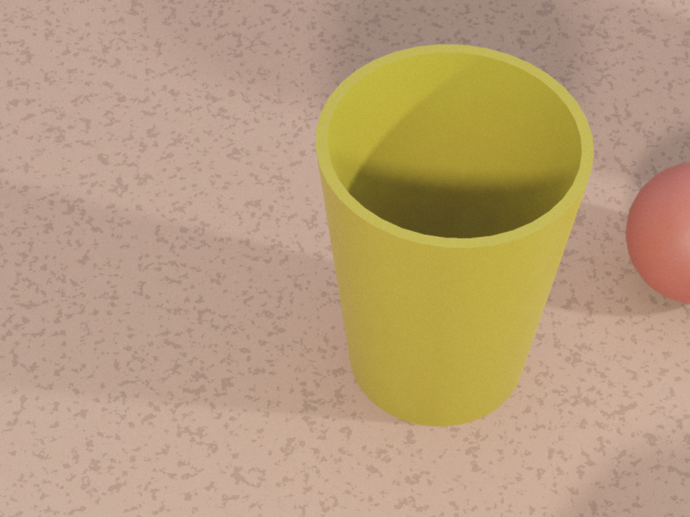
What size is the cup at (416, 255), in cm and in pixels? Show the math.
Real size ≈ 10.3 cm
Edges: (368, 397), (488, 49)
Size in the image = sqrt((488 - 368)^2 + (397 - 49)^2) = 368 px
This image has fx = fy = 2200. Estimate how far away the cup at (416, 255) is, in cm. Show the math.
Depth = focal length * real size / size in the image = 2200 * 10.3 / 368 = 61.6 cm
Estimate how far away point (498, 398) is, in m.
0.598
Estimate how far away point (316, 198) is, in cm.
65.2
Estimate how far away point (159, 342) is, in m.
0.616
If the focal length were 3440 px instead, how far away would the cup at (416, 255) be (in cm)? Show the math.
Depth = focal length * real size / size in the image = 3440 * 10.3 / 368 = 96.3 cm
